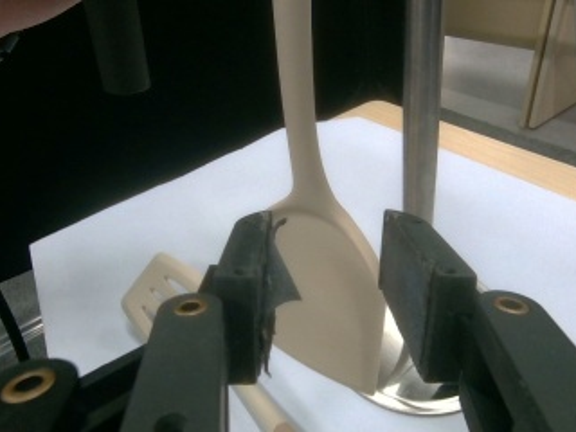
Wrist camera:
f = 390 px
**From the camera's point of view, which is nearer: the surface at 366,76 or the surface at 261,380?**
The surface at 261,380

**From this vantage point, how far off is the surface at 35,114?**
90.4 cm

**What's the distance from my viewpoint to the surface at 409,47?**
18.4 cm

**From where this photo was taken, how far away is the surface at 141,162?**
107.0 cm

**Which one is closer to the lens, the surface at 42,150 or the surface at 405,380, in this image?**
The surface at 405,380

